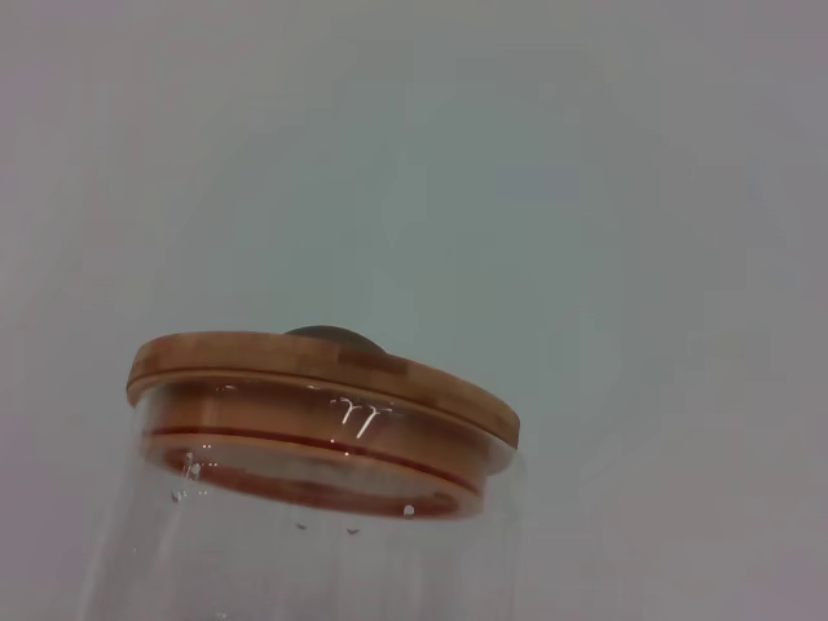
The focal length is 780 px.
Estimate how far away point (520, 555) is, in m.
0.381
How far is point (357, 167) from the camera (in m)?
0.464
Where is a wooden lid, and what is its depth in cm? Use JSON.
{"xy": [303, 359], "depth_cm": 24.4}
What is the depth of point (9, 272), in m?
0.415
